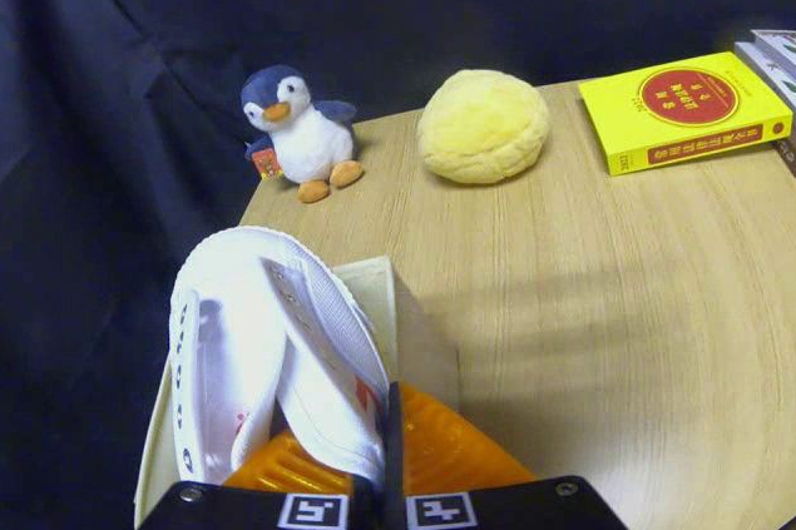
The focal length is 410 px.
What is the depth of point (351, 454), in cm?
9.5
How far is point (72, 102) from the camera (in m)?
0.70
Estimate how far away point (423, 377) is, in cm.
23.8
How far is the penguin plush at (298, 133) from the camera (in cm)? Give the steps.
Actual size ≈ 13.6 cm
Endpoints: (260, 138), (350, 127)
Apparent size = √((350 - 260)² + (138 - 127)²) = 91 px
Depth = focal length · actual size / apparent size = 410 · 13.6 / 91 = 61.3 cm
